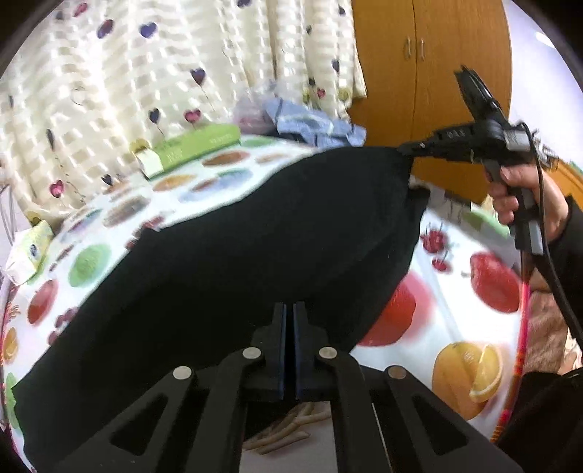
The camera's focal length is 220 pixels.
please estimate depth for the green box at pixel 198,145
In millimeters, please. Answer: 424 mm
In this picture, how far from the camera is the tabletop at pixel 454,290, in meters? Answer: 0.159 m
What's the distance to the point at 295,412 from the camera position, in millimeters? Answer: 110 mm
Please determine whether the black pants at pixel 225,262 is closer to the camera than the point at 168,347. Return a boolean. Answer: false
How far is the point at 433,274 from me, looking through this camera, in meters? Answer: 0.176 m
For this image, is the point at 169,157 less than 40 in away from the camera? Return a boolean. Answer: true
